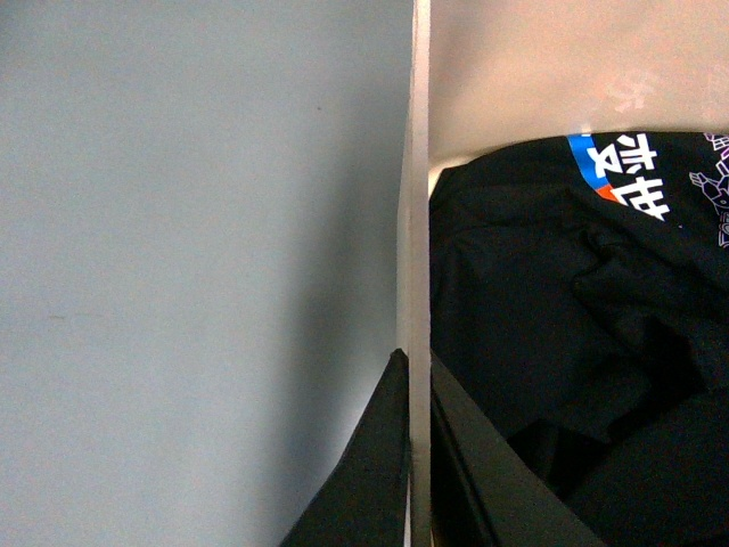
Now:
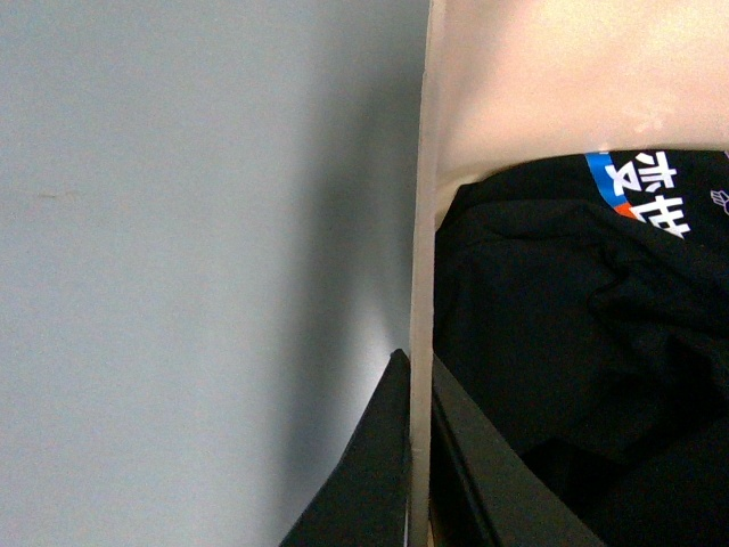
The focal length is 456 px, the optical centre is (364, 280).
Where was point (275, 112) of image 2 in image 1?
[279, 241]
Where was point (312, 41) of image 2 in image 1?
[313, 186]
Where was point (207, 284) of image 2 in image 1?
[211, 391]
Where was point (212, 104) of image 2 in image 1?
[225, 233]
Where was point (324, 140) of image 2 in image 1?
[320, 265]
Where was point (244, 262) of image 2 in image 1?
[245, 371]
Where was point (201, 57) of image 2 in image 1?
[218, 196]
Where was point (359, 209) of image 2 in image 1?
[350, 324]
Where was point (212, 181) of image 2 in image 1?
[221, 299]
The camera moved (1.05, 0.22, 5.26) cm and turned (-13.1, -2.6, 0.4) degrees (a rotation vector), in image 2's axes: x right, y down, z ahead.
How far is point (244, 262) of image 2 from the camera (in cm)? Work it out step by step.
Same point in image 1: (245, 371)
Lens distortion: small
Corrected for the turn = (245, 371) rotated by (13.1, 2.6, -0.4) degrees = (269, 266)
Parallax in x = 269 - 244 = 25 px
Pixels from centre = 269 - 364 = -95 px
Depth = (focal length * move right - pixels from centre * move ahead) / parallax = (456 * 1.05 - (-95) * 5.26) / 25 = (478.8 - (-499.7)) / 25 = 978.5 / 25 = 39.1 cm
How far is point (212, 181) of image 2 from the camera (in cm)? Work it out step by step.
Same point in image 1: (221, 299)
Lens distortion: small
Corrected for the turn = (221, 299) rotated by (13.1, 2.6, -0.4) degrees = (241, 195)
Parallax in x = 241 - 212 = 29 px
Pixels from centre = 241 - 364 = -123 px
Depth = (focal length * move right - pixels from centre * move ahead) / parallax = (456 * 1.05 - (-123) * 5.26) / 29 = (478.8 - (-646.98)) / 29 = 1125.78 / 29 = 38.8 cm
